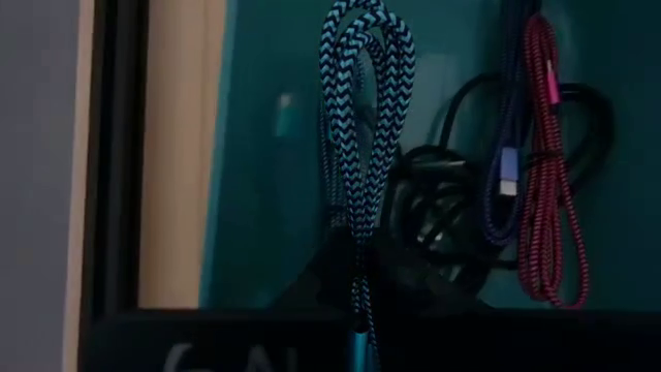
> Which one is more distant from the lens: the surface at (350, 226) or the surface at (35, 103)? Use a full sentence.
Measured from the camera, the farther of the surface at (350, 226) and the surface at (35, 103) is the surface at (35, 103).
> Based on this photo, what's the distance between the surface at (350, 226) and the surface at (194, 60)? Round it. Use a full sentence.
In the real scene, the surface at (350, 226) and the surface at (194, 60) are separated by 0.16 m, point to point.
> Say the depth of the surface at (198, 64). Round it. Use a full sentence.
The surface at (198, 64) appears at a camera distance of 0.20 m.
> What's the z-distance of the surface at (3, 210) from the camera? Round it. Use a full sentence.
Measured from the camera, the surface at (3, 210) is 0.19 m away.
